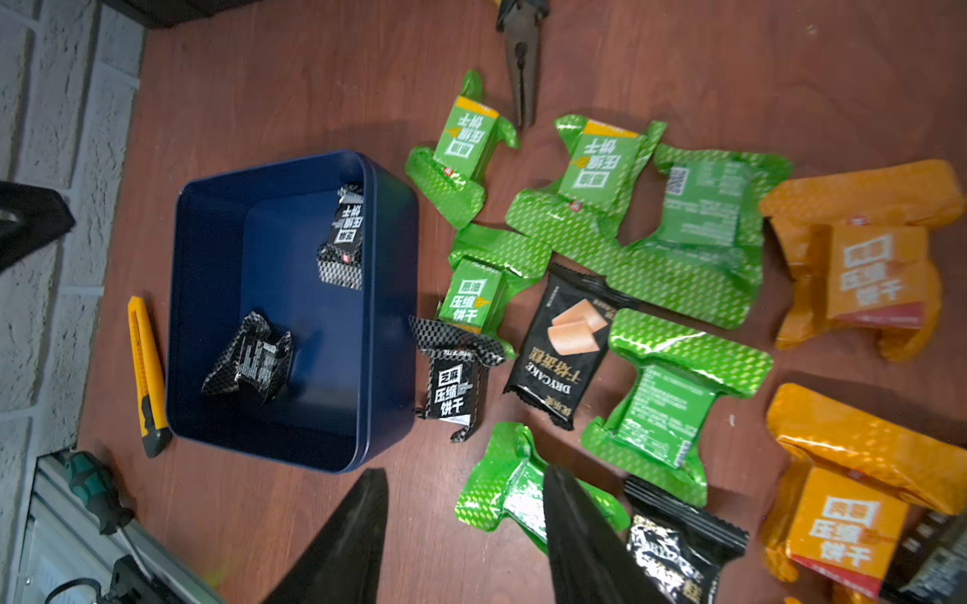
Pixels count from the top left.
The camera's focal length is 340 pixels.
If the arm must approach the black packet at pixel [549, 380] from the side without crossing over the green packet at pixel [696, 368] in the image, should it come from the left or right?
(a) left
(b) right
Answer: (a)
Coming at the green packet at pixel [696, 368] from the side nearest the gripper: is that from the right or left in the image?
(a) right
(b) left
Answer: (b)
